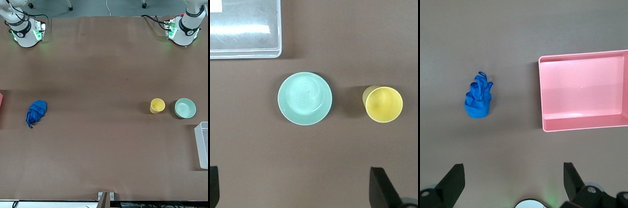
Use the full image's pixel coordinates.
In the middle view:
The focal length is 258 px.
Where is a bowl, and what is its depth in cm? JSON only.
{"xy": [305, 98], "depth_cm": 60.8}
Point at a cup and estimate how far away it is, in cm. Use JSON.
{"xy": [383, 104], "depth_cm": 59.1}
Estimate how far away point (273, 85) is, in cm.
60.3
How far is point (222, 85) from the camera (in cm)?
60.1
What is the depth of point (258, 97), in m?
0.61
